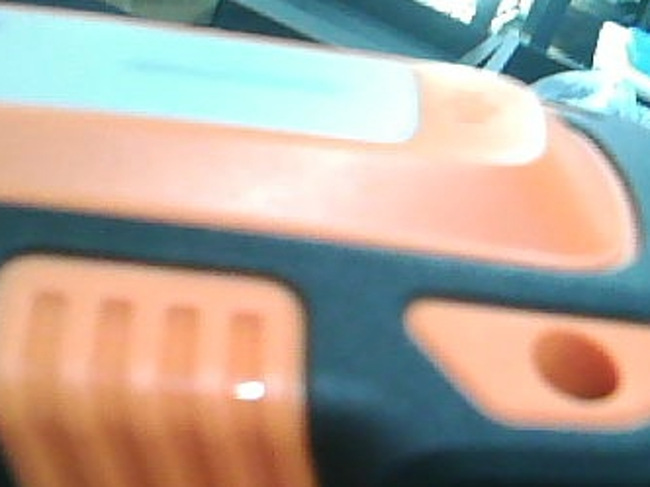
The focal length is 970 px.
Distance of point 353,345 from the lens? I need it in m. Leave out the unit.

0.067

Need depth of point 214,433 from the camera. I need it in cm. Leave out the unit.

6.4

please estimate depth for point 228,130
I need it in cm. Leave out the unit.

7.9

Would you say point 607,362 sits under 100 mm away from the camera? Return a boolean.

True

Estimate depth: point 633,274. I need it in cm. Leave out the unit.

7.1

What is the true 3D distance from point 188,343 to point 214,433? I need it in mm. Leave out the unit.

6

